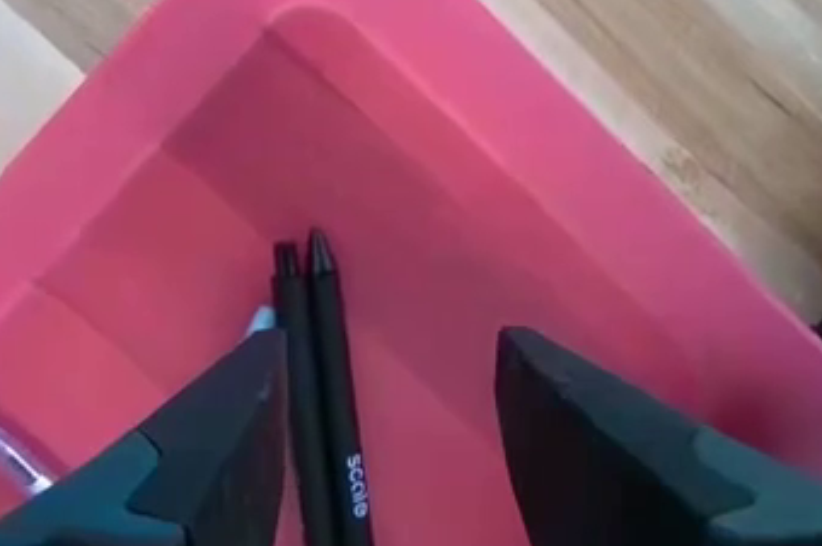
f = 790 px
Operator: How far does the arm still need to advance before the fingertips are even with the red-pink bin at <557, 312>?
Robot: 10.6 cm
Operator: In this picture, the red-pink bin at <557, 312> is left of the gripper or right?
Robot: right
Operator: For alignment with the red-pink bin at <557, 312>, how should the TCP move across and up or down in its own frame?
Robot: right 5.5 cm, then down 4.6 cm
